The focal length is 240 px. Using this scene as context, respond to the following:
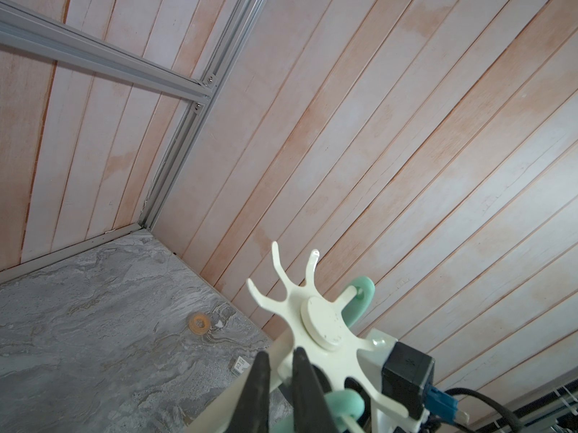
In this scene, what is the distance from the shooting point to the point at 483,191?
517 millimetres

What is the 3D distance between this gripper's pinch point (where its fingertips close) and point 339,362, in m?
0.04

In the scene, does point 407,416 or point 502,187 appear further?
point 502,187

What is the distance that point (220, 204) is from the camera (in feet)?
2.10

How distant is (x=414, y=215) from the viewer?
21.84 inches

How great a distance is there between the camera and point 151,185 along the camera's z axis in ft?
2.00

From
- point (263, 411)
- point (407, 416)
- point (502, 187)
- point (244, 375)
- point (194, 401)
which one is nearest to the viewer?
point (263, 411)

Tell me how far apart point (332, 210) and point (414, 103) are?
26.9 cm

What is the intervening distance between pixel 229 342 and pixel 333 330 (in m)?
0.51

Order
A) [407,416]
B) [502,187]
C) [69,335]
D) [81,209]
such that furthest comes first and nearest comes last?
[502,187] > [81,209] > [69,335] > [407,416]

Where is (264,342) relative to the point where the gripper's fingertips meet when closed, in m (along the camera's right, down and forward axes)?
(-0.062, 0.252, 0.523)

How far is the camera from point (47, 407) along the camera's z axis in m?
0.31

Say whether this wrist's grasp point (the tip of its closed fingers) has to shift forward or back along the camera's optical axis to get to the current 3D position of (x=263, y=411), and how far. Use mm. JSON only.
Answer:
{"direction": "back", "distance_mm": 30}

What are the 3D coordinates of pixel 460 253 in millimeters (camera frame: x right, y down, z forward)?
(381, 79, 552)

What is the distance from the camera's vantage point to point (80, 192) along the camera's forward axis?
444mm

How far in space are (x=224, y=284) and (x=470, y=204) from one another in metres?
0.64

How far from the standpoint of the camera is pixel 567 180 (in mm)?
483

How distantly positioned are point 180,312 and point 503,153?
0.74 metres

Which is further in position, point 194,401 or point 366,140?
point 366,140

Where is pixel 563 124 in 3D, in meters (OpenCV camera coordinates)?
(0.507, -0.160, 0.467)

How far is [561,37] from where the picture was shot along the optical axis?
1.454ft

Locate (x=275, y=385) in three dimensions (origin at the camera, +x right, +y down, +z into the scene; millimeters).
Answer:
(-7, 80, 120)

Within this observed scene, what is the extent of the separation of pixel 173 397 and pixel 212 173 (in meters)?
0.45

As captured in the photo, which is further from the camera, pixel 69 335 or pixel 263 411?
pixel 69 335

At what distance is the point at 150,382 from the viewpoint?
1.318ft

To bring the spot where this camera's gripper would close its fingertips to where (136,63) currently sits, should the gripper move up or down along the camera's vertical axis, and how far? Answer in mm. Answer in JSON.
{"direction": "up", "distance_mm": 263}

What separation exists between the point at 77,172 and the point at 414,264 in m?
0.71
